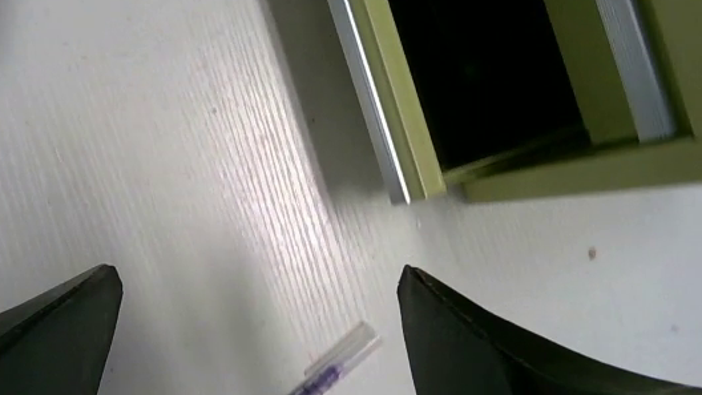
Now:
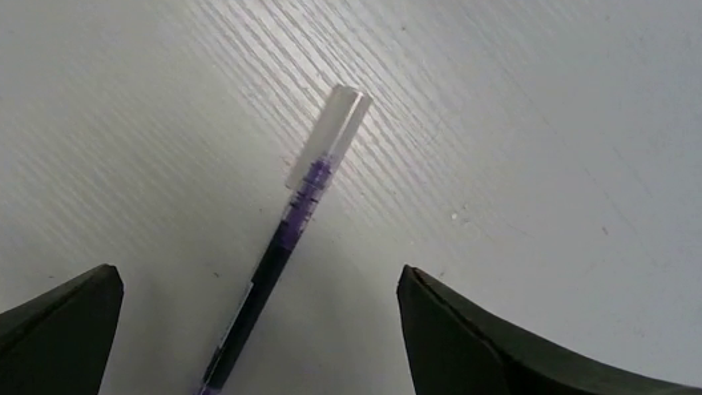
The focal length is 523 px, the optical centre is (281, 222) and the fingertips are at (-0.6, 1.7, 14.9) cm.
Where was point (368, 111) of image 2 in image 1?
[377, 346]
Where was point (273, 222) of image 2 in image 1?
[286, 392]
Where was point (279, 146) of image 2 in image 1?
[310, 344]
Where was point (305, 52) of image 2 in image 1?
[353, 292]
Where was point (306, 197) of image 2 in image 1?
[316, 388]
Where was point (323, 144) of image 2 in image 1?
[342, 357]
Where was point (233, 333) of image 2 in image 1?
out of view
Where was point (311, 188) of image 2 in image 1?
[322, 383]
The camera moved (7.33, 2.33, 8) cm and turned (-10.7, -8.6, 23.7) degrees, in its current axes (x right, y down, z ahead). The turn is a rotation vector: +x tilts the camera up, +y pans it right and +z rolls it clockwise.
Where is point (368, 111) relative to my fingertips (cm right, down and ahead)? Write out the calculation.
Match in image 1: (377, 346)
Lens distortion: small
Corrected for the turn = (377, 346) rotated by (10.7, 8.6, -23.7) degrees = (480, 186)
Shift in x = 480 - 368 = 112 px
Pixels from centre = 480 - 281 = 199 px
Depth = (focal length * move right - pixels from centre * move ahead) / shift = (523 * 7.33 - 199 * 8) / 112 = (3833.59 - 1592) / 112 = 2241.59 / 112 = 20.0 cm
Right of the camera = (x - centre x) * depth / focal length = (368 - 281) * 20.0 / 523 = 3.3 cm
Down from the camera = (y - centre y) * depth / focal length = (111 - 222) * 20.0 / 523 = -4.2 cm
From the fingertips = (right, down, depth) - fingertips = (3.3, -4.2, 20.0) - (-0.6, 1.7, 14.9) = (3.9, -5.9, 5.1) cm
If I closed now, would that point be between the fingertips? no
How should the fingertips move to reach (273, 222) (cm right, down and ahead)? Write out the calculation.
Match in image 1: (286, 392)
Lens distortion: small
Corrected for the turn = (286, 392) rotated by (10.7, 8.6, -23.7) degrees = (409, 262)
Shift in x = 409 - 273 = 136 px
Pixels from centre = 409 - 281 = 128 px
Depth = (focal length * move right - pixels from centre * move ahead) / shift = (523 * 7.33 - 128 * 8) / 136 = (3833.59 - 1024) / 136 = 2809.59 / 136 = 20.7 cm
Right of the camera = (x - centre x) * depth / focal length = (273 - 281) * 20.7 / 523 = -0.3 cm
Down from the camera = (y - centre y) * depth / focal length = (222 - 222) * 20.7 / 523 = 0.0 cm
From the fingertips = (right, down, depth) - fingertips = (-0.3, 0.0, 20.7) - (-0.6, 1.7, 14.9) = (0.3, -1.7, 5.8) cm
If I closed now, would that point be between the fingertips? no
